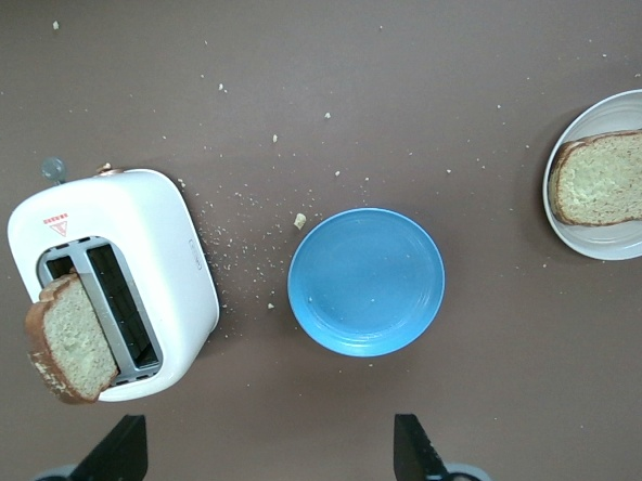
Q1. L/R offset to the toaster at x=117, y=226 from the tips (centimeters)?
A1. left 15.3 centimeters

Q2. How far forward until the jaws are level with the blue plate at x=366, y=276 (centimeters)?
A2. 38.5 centimeters

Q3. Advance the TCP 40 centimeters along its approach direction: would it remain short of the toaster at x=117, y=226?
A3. no

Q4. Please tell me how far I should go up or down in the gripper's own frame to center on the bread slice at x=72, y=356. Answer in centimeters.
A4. down 3.4 centimeters

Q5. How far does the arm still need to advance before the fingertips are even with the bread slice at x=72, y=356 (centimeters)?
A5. 19.2 centimeters

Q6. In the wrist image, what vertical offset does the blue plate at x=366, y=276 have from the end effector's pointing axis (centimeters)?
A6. up 1.3 centimeters

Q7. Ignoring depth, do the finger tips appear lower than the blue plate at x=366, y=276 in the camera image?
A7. yes

